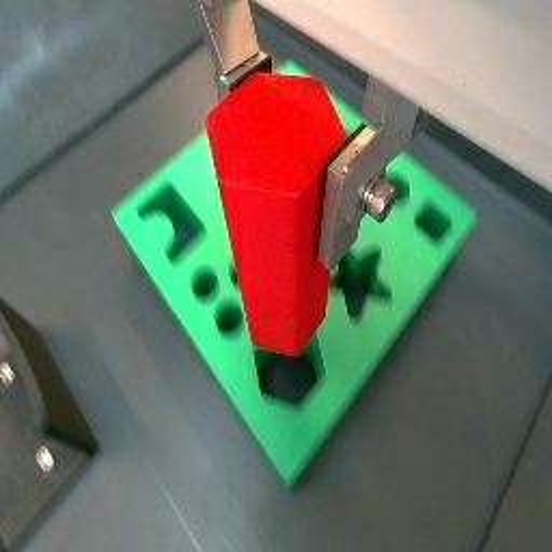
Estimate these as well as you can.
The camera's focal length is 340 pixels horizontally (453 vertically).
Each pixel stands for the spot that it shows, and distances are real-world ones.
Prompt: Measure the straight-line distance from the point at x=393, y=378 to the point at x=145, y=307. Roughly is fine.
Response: ~0.23 meters

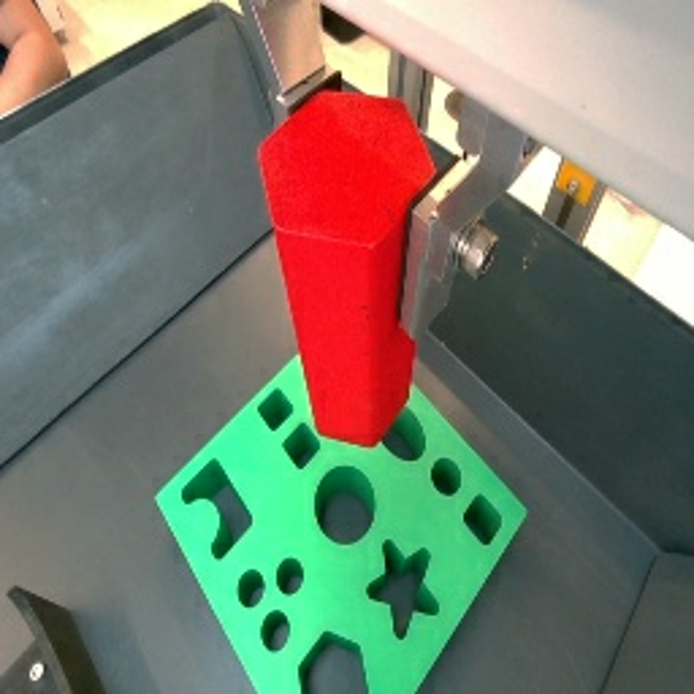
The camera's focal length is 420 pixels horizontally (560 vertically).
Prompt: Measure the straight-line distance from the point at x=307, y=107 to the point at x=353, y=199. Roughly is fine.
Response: ~0.03 meters

